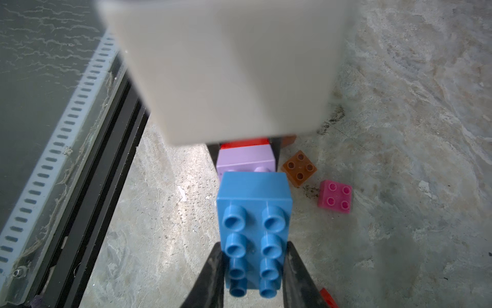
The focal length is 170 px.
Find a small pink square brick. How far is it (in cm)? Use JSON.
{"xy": [335, 193], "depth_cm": 20.3}
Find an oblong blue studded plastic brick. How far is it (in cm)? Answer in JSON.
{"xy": [272, 214], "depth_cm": 7.4}
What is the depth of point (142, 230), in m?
0.224
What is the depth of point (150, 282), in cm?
20.9
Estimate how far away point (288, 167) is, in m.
0.214
